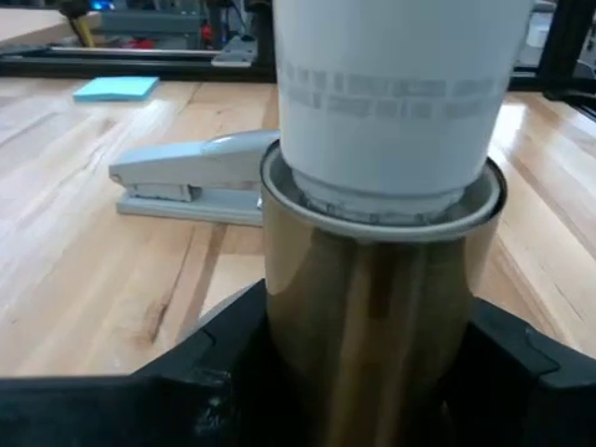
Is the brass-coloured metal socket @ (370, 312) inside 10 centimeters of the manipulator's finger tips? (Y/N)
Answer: Y
